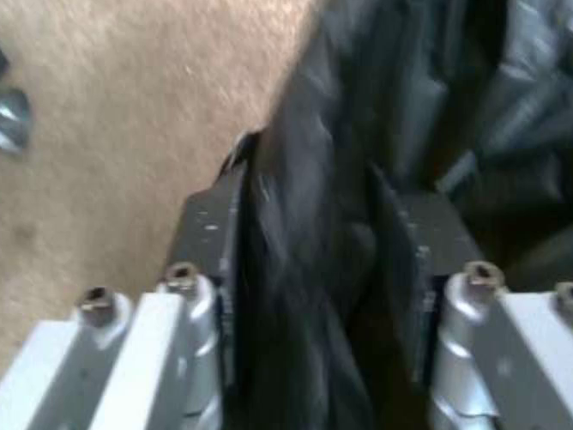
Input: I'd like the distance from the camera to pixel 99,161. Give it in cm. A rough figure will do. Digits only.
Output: 34
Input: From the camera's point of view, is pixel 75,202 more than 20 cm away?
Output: yes
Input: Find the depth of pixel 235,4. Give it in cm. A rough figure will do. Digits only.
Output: 43
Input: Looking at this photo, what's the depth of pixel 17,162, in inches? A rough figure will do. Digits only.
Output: 13
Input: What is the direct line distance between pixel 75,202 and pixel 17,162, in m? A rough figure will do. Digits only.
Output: 0.05
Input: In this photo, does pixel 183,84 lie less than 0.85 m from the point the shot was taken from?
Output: yes
